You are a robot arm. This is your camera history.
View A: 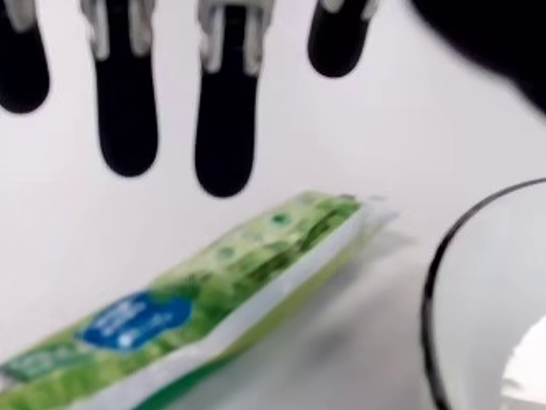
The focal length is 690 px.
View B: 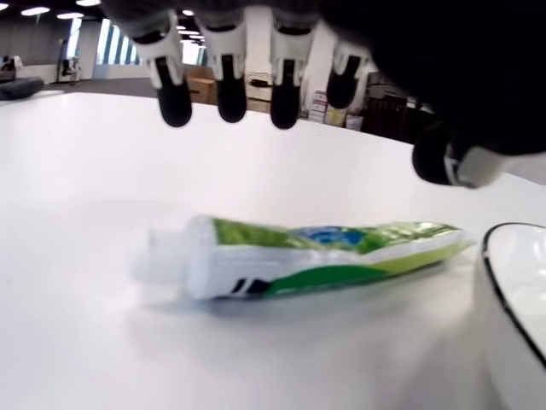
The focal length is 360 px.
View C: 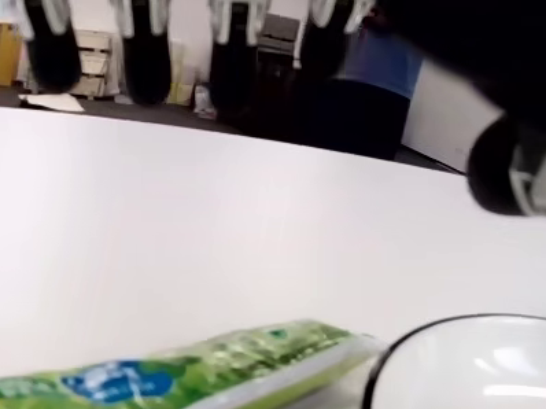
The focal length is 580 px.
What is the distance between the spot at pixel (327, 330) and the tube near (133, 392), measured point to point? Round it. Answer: 0.08m.
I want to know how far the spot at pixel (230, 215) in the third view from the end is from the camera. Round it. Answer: 0.24m.
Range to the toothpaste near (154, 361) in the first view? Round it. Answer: 0.15m.
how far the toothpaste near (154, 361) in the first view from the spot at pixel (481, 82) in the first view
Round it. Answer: 0.29m.
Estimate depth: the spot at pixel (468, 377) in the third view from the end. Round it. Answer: 0.15m.
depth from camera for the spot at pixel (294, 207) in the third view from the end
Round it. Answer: 0.21m.
